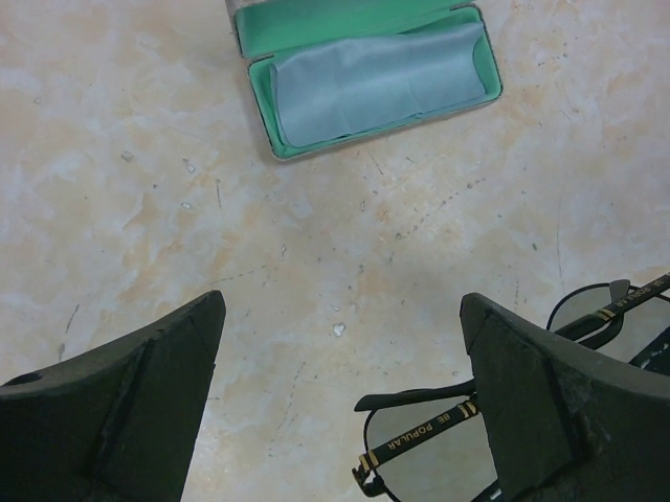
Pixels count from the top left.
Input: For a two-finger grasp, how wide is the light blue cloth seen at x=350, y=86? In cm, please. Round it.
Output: 5 cm.
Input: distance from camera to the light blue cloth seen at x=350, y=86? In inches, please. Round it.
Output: 10 in.
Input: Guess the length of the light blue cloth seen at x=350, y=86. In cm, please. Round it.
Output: 14 cm.
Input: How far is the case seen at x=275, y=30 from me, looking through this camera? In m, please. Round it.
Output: 0.23 m.
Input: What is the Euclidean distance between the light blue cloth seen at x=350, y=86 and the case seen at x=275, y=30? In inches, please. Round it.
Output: 2 in.
